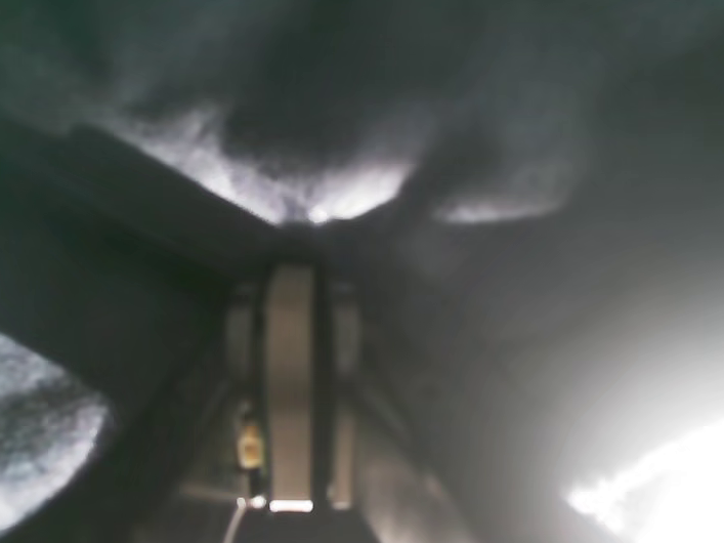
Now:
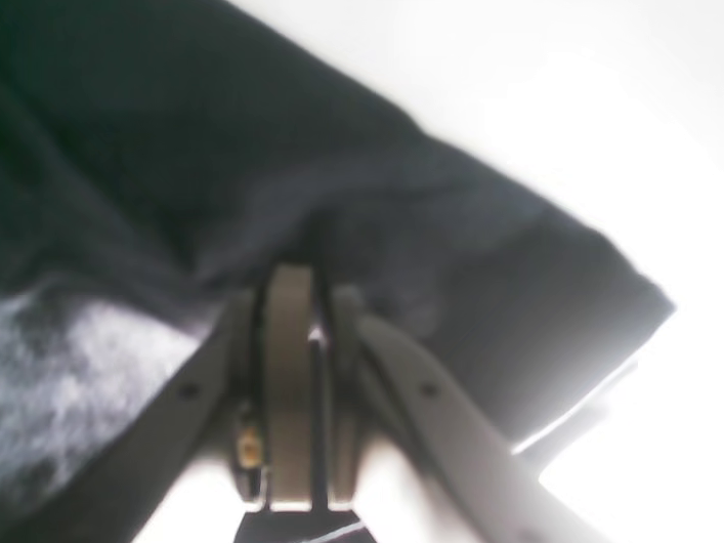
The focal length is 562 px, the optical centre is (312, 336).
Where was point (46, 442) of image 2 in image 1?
out of view
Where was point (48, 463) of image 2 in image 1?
out of view
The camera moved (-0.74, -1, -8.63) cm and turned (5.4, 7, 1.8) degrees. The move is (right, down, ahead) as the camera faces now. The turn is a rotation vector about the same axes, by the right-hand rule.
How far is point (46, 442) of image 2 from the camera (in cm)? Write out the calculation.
In image 1: out of view, so can't triangulate
Depth: about 18.1 cm
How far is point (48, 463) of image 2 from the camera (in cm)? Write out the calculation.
In image 1: out of view, so can't triangulate
Depth: about 18.3 cm
